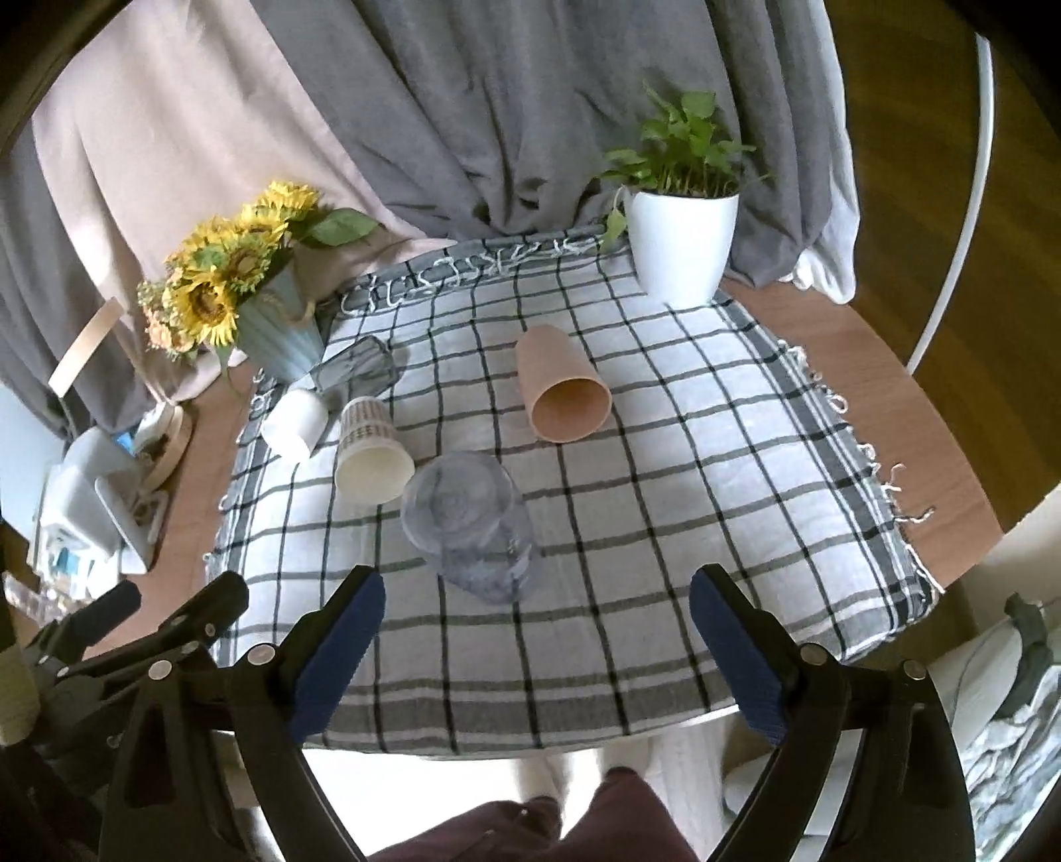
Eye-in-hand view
The estimated depth of the checked cloth seen at <723, 456> from the camera is 0.339 metres.
The camera's distance to the white plant pot seen at <680, 237> comes out to 0.386 metres.
The pink cup seen at <565, 396> has a width of 0.066 metres.
From the viewpoint of this photo, the pink cup seen at <565, 396> is 0.383 metres away.
The camera is separated from the white cup seen at <373, 465> by 0.340 metres.
